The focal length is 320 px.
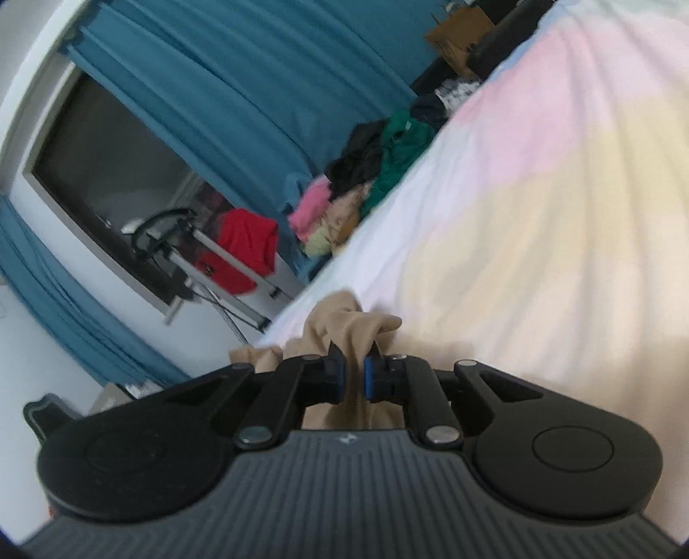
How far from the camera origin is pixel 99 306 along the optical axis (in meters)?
1.43

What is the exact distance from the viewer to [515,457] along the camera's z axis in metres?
0.05

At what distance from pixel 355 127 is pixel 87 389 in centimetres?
214.3

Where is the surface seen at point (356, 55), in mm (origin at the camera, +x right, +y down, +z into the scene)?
(29, -972, 1241)

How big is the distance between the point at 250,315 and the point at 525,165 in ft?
3.12

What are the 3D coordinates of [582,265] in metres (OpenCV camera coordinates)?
(0.135, -0.001, 0.150)

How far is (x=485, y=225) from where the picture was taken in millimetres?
245

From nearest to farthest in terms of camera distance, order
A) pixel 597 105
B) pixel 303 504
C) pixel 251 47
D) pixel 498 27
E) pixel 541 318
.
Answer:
pixel 303 504 → pixel 541 318 → pixel 597 105 → pixel 498 27 → pixel 251 47

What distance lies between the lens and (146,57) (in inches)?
41.29

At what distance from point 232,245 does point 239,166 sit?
394 mm

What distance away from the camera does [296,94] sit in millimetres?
1285

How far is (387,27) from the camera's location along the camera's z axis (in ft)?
3.94

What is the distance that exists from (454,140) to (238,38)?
51.65 inches

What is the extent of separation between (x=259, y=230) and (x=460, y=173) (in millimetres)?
942

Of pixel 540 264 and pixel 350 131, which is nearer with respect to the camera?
pixel 540 264

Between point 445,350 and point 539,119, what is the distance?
24.5 cm

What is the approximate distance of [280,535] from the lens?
34mm

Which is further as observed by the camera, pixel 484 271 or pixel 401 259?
pixel 401 259

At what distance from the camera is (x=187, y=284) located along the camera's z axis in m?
1.51

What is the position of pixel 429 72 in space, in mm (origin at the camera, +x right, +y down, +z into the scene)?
(373, -911, 1271)

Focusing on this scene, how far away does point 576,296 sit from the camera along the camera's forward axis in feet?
0.47

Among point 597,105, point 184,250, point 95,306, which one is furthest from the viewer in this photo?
point 95,306

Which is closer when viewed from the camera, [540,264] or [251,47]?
[540,264]
